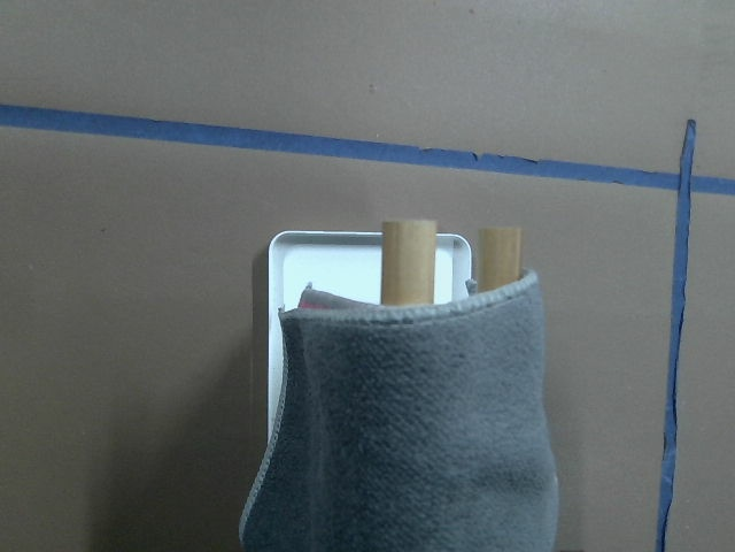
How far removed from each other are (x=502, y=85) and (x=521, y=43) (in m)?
0.027

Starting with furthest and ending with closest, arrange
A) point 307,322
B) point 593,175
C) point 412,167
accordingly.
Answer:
point 593,175 > point 412,167 > point 307,322

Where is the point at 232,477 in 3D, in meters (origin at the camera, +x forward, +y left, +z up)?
(0.271, 0.069, -0.101)

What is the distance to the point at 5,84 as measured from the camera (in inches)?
9.65

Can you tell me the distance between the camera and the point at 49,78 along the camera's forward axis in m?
0.249

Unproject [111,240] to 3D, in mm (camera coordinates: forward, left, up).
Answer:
(256, 123, 18)

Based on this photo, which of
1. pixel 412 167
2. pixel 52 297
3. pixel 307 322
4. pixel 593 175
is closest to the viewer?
pixel 307 322

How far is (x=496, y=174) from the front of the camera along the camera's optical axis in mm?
296

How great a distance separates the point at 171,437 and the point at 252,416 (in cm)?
4.0

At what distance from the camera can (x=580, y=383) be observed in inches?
12.22

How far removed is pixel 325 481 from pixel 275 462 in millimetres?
25

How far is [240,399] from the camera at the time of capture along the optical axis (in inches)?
10.66

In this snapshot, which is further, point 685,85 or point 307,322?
point 685,85

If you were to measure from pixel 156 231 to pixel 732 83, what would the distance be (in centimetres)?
34.7

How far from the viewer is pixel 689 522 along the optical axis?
329mm

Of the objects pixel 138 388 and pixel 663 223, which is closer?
pixel 138 388

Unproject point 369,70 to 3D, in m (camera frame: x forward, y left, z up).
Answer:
(0.280, -0.001, 0.109)

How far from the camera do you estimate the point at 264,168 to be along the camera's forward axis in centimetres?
27.0

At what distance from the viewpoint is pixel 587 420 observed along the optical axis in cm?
31.2

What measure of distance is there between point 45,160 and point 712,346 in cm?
38.5

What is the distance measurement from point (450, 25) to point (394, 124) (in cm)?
6.3

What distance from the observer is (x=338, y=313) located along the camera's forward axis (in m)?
0.134

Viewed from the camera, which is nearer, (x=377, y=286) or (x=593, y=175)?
(x=377, y=286)
